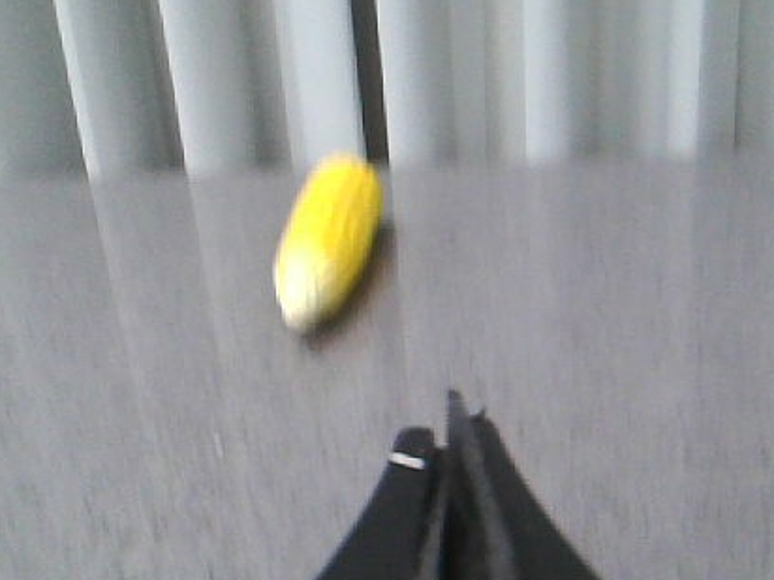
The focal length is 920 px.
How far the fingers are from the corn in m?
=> 0.398
